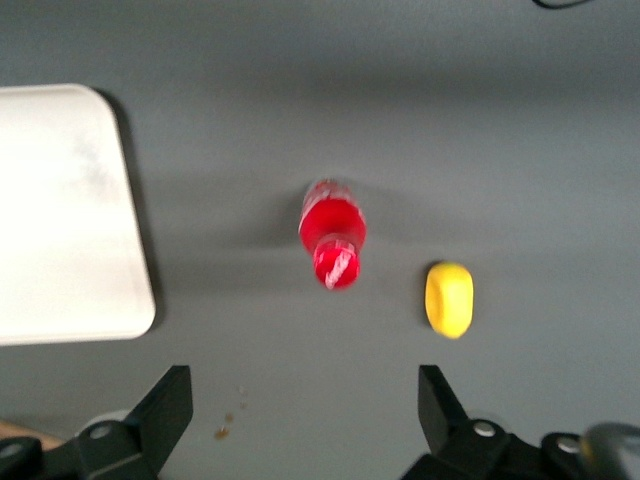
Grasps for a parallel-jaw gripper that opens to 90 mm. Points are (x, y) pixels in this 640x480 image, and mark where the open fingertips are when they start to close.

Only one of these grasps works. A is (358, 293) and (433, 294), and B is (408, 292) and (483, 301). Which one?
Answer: B

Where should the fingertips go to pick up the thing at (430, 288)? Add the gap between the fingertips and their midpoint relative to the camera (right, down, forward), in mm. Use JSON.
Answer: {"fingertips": [[420, 296], [475, 294]], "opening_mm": 60, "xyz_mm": [132, 59, 414]}

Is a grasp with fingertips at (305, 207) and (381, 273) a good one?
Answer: Yes

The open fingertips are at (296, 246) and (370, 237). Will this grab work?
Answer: Yes

